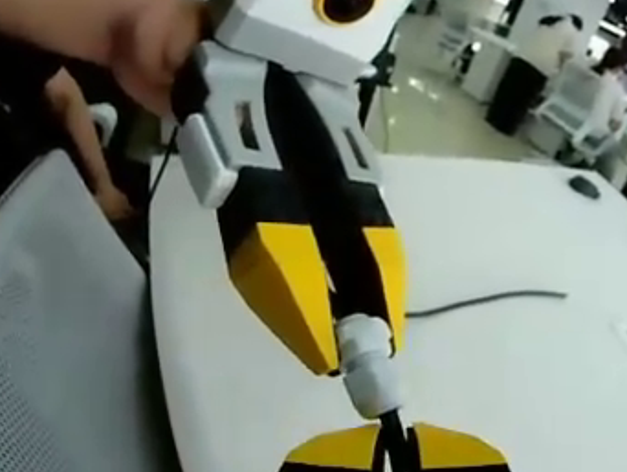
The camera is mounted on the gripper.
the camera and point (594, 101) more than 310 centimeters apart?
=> No
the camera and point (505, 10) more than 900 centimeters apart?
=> No
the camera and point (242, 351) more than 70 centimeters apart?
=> No
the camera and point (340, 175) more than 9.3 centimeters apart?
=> Yes
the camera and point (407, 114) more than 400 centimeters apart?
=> No
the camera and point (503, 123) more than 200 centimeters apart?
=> Yes
